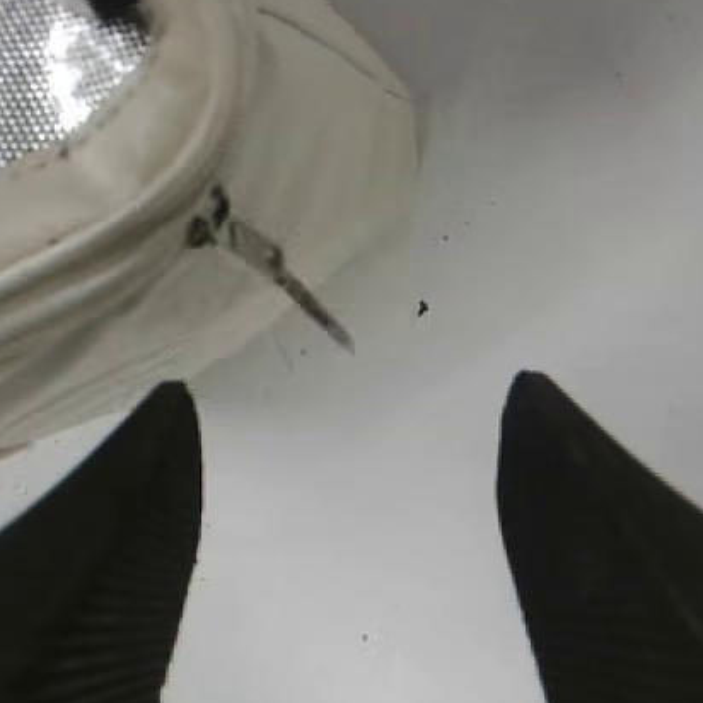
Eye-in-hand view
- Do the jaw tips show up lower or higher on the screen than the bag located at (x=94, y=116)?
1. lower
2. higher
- 1
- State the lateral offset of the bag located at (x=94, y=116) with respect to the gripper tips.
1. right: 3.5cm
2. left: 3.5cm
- 2
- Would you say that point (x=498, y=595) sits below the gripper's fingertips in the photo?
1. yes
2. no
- 1
